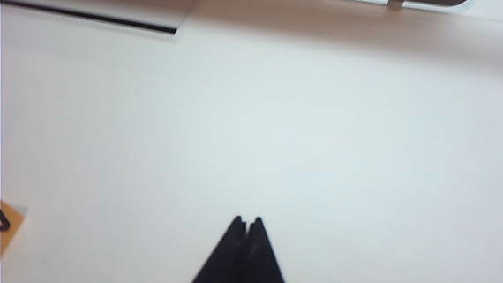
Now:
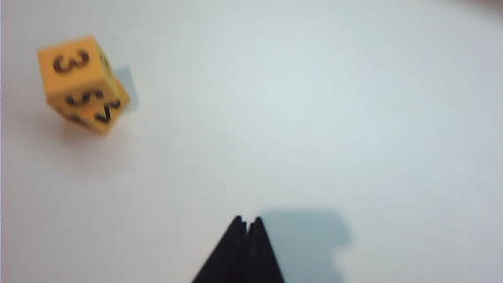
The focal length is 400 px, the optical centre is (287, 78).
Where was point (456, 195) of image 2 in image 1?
[374, 238]
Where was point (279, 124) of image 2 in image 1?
[184, 207]
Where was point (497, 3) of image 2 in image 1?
[386, 43]
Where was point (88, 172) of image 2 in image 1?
out of view
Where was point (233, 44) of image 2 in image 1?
[133, 136]
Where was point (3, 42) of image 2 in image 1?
out of view
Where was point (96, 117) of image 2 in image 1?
out of view
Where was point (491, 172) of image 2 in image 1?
[406, 206]
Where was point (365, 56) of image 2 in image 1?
[267, 118]
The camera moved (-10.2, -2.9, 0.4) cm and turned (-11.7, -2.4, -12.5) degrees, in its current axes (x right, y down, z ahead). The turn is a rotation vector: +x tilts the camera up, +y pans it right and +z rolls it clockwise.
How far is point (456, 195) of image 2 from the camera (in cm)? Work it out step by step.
Match in image 1: (374, 238)
Lens distortion: small
With the camera's turn undone = (374, 238) rotated by (11.7, 2.4, 12.5) degrees = (359, 166)
Disparity in x = 359 − 456 = -97 px
Pixels from centre = 359 − 287 = 72 px
Depth = (focal length × move right − pixels from centre × move ahead) / disparity = (400 × (-10.2) − 72 × 0.4) / (-97) = (-4080 − 28.8) / (-97) = -4108.8 / (-97) = 42.4 cm
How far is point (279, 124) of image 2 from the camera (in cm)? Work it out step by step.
Match in image 1: (184, 207)
Lens distortion: small
With the camera's turn undone = (184, 207) rotated by (11.7, 2.4, 12.5) degrees = (190, 99)
Disparity in x = 190 − 279 = -89 px
Pixels from centre = 190 − 287 = -97 px
Depth = (focal length × move right − pixels from centre × move ahead) / disparity = (400 × (-10.2) − (-97) × 0.4) / (-89) = (-4080 − (-38.8)) / (-89) = -4041.2 / (-89) = 45.4 cm
